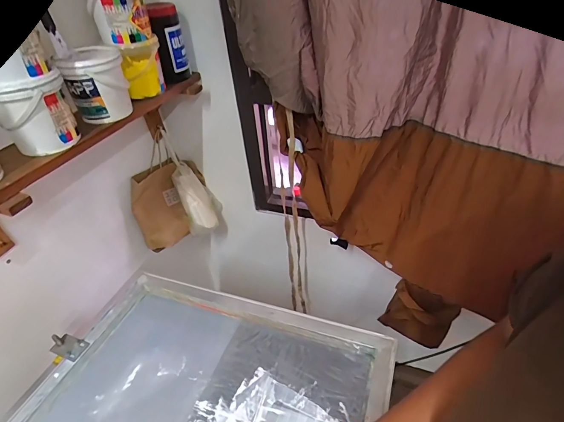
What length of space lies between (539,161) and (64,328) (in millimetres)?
1175

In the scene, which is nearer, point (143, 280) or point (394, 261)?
point (143, 280)

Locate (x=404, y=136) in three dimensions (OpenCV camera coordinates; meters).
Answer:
(0.296, -0.179, 0.813)

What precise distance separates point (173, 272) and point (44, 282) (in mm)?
377

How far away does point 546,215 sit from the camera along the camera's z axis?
67.1 cm

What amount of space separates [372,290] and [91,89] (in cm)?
109.2

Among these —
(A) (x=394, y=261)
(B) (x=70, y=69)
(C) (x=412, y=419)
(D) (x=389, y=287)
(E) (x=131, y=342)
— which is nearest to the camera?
(C) (x=412, y=419)

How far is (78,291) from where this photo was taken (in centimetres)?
94.0

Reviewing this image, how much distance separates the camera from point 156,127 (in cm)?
106.9

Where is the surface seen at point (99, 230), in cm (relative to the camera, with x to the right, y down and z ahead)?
(-53.0, 5.6, 98.1)

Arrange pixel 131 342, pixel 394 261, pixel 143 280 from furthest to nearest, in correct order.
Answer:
1. pixel 394 261
2. pixel 143 280
3. pixel 131 342

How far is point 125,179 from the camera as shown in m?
1.022

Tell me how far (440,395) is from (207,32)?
91.9 centimetres

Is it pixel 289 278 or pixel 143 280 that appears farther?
pixel 289 278

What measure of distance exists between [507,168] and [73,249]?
1.057 meters

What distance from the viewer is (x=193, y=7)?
85.3 centimetres

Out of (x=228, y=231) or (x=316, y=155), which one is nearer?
(x=316, y=155)

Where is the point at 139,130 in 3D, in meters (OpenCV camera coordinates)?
(-0.438, -0.247, 1.036)

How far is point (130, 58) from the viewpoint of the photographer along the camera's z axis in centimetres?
75.1

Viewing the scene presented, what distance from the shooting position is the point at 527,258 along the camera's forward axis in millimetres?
724

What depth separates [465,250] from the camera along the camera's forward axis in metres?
0.755

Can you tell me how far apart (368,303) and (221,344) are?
0.772 metres

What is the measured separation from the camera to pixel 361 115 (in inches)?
28.79
